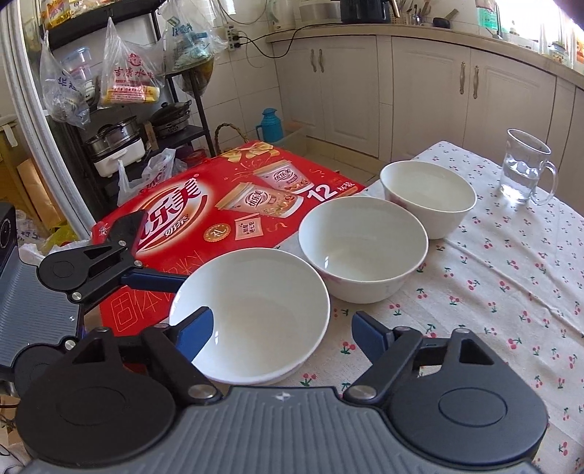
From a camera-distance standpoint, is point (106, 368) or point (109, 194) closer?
point (106, 368)

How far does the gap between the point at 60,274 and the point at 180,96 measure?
4.876 ft

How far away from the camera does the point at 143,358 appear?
0.08 m

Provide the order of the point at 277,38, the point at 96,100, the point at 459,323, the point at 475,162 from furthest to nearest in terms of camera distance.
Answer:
the point at 277,38
the point at 96,100
the point at 475,162
the point at 459,323

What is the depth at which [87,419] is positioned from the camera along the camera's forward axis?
1.47 inches

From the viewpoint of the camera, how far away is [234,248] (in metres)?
0.35

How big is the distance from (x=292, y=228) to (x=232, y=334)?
20.8 centimetres

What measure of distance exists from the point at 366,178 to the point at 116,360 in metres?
1.56

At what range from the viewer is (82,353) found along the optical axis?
0.210 feet

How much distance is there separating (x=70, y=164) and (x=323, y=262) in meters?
1.19

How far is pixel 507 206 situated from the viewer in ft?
0.99

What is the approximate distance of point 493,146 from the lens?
823 mm

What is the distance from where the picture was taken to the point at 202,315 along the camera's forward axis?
119mm

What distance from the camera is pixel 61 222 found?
2.880ft

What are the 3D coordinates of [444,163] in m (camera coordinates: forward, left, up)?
(0.399, -0.285, 0.154)

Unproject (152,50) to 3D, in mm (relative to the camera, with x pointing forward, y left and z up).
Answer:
(774, 521, 802)

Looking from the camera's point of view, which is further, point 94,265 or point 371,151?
point 371,151

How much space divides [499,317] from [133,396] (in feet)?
0.93

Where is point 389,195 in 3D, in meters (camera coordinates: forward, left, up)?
(0.263, -0.111, 0.057)

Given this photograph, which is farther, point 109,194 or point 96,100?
point 109,194

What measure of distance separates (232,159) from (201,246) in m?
0.26

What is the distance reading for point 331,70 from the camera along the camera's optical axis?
125.3 centimetres

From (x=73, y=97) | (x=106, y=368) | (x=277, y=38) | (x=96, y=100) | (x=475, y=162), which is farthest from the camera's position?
(x=277, y=38)
